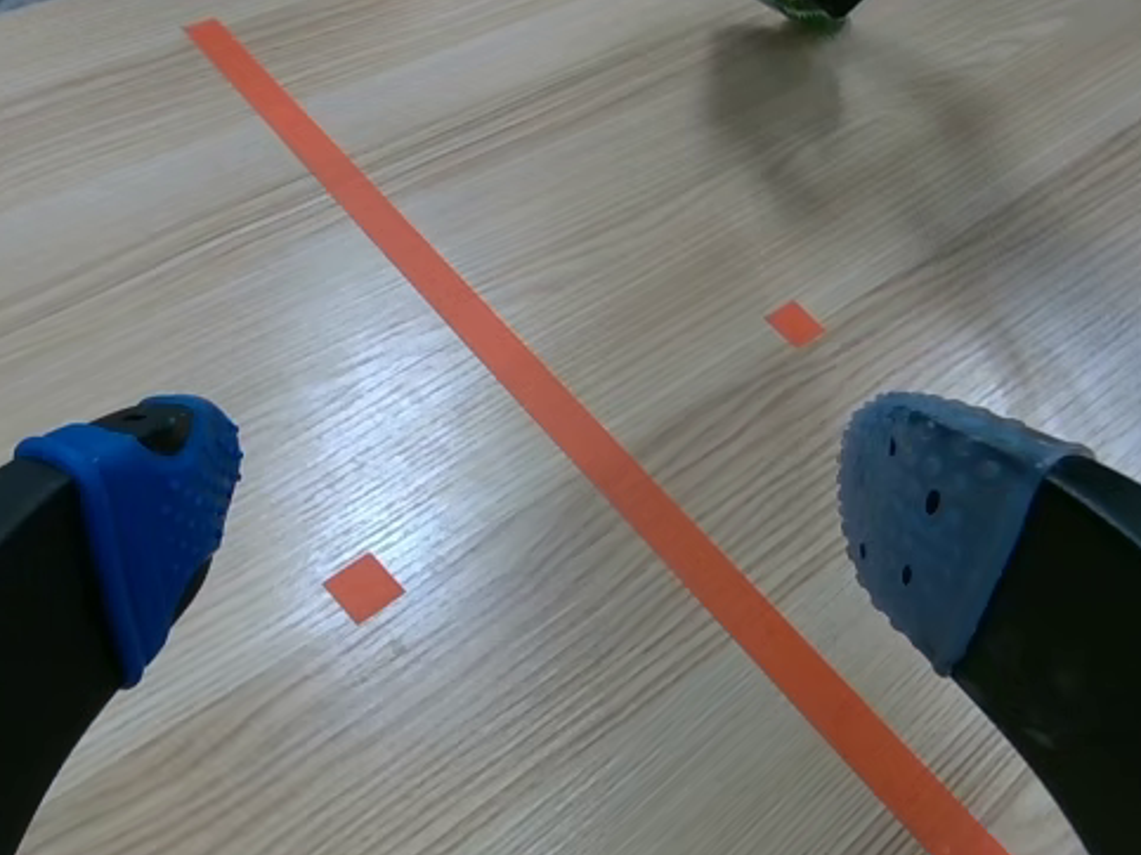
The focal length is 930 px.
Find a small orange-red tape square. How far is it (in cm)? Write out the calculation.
Location: (360, 586)
Opposite edges: (341, 604), (387, 570)
Size in the image = sqrt((387 - 341)^2 + (604 - 570)^2) = 57 px
Real size ≈ 1.9 cm
Distance from the camera = focal length * real size / size in the image = 930 * 1.9 / 57 = 31.0 cm
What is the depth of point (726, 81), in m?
0.481
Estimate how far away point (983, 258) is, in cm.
41.6
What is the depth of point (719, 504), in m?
0.338
